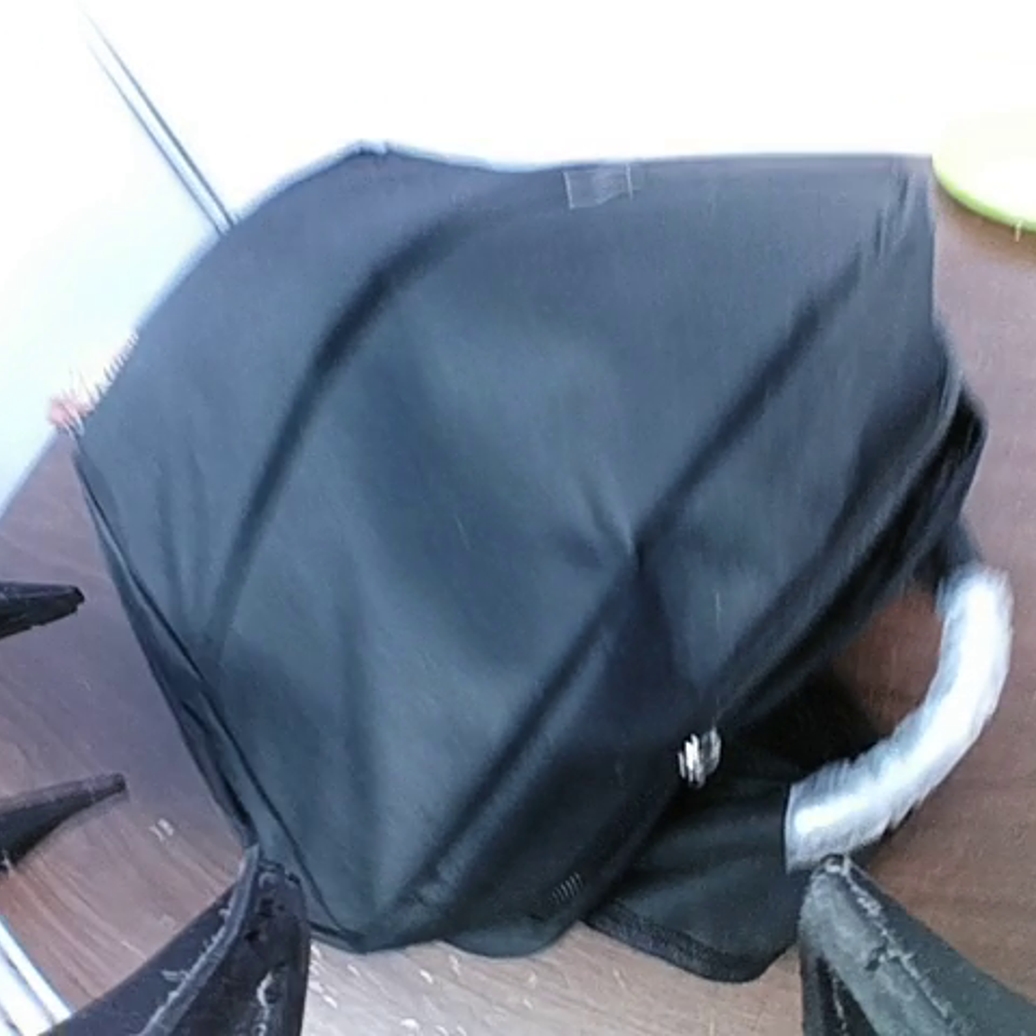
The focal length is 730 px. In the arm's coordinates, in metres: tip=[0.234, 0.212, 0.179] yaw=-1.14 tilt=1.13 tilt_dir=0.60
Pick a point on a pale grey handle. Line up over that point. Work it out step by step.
Pale grey handle: at (927, 724)
Spot straight below the gripper: (711, 961)
Offset right in the image ~ 0.075 m
Offset up in the image ~ 0.047 m
Image right, in the arm's axes = (cos(yaw), sin(yaw)) = (cos(-1.14), sin(-1.14)) = (0.418, -0.909)
Image up, in the arm's axes = (-sin(yaw), cos(yaw)) = (0.909, 0.418)
Move = offset right * image right + offset up * image up = 0.075 * (0.418, -0.909) + 0.047 * (0.909, 0.418) = (0.074, -0.049) m
Goal = tip + move = (0.234, 0.212) + (0.074, -0.049) = (0.308, 0.163) m
Distance to move = sqrt(0.074**2 + (-0.049)**2) = 0.089 m
Lined up before moving (within 0.02 m)? 0.089 >= 0.02, so no
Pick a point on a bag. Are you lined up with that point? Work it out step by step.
Bag: at (527, 478)
Spot straight below the gripper: (711, 961)
Offset right in the image ~ -0.009 m
Offset up in the image ~ 0.097 m
Image right, in the arm's axes = (cos(yaw), sin(yaw)) = (cos(-1.14), sin(-1.14)) = (0.418, -0.909)
Image up, in the arm's axes = (-sin(yaw), cos(yaw)) = (0.909, 0.418)
Move = offset right * image right + offset up * image up = -0.009 * (0.418, -0.909) + 0.097 * (0.909, 0.418) = (0.084, 0.049) m
Goal = tip + move = (0.234, 0.212) + (0.084, 0.049) = (0.318, 0.261) m
Distance to move = sqrt(0.084**2 + 0.049**2) = 0.097 m
Lined up (within 0.02 m)? 0.097 >= 0.02, so no
